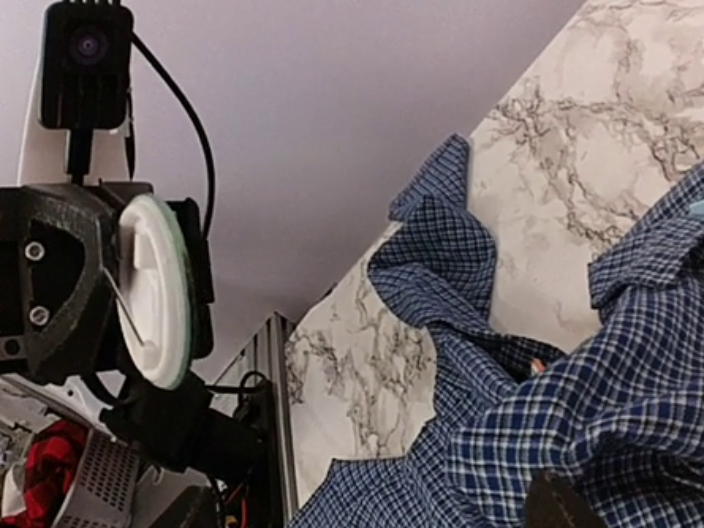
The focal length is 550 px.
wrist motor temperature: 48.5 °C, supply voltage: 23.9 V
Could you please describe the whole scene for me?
A rumpled blue and white checked cloth lies on a pale surface with a marble-like pattern. Black robot hardware with a small camera and a white rounded part is on the left. A perforated container with red and black cloth is at the lower left.
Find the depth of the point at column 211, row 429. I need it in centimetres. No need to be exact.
47 centimetres.
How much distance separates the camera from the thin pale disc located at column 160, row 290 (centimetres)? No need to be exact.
10 centimetres.
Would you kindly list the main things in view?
checked cloth, marble-patterned surface, robot hardware, camera, cables, perforated container
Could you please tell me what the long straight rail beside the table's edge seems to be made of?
It seems to be made of metal.
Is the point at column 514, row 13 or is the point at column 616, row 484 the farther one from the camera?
The point at column 514, row 13.
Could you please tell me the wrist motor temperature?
The wrist motor temperature is 48.5 °C.
